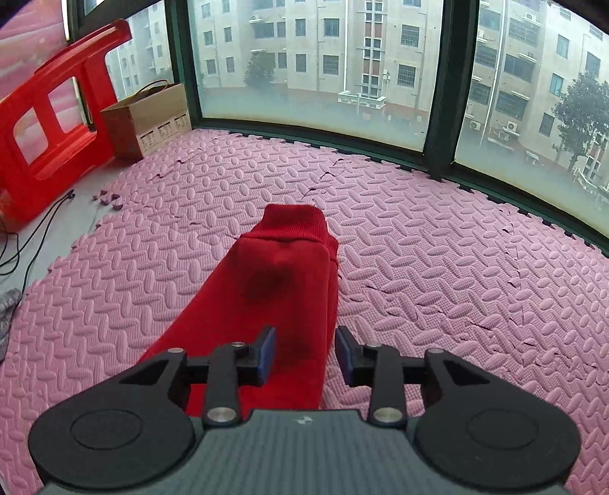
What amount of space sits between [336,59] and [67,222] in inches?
23.17

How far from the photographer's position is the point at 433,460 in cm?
3.9

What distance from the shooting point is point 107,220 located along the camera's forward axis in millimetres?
372

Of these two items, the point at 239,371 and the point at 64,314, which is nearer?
the point at 239,371

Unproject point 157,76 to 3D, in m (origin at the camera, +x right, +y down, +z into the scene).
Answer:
(-0.415, -0.529, 0.591)

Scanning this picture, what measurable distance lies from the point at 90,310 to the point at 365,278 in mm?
309

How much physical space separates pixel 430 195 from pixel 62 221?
664 mm

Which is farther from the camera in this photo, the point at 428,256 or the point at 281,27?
the point at 281,27

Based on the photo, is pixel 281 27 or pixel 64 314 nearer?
pixel 64 314

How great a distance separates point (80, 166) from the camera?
511 mm

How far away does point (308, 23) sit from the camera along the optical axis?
0.389 meters

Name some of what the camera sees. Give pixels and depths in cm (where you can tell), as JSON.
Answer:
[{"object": "red plastic stool", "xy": [50, 118]}, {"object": "garment", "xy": [282, 274], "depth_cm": 21.6}, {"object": "brown paper bag", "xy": [152, 118], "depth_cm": 51.1}, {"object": "black cable", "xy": [34, 232]}]

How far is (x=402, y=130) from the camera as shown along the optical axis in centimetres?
46.3

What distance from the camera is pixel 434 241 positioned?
12.64 inches

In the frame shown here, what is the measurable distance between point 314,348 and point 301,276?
0.055 meters

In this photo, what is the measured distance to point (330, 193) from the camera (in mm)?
394

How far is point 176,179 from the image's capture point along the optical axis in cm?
44.0

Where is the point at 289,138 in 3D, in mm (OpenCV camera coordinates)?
(-30, -257, 540)
